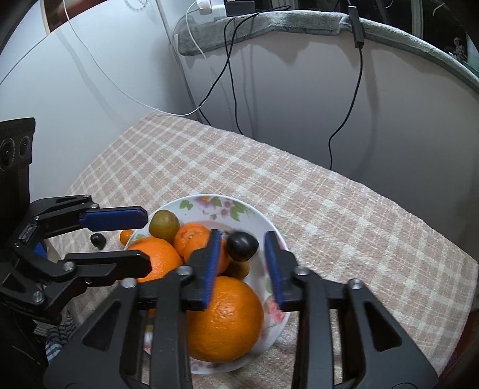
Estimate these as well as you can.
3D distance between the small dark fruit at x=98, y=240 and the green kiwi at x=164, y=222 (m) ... 0.147
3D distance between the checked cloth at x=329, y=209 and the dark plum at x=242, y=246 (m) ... 0.124
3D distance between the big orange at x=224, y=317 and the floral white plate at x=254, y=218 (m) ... 0.096
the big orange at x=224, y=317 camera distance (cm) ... 9.0
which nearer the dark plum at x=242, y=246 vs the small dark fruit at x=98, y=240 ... dark plum
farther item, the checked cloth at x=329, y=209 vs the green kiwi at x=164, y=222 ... checked cloth
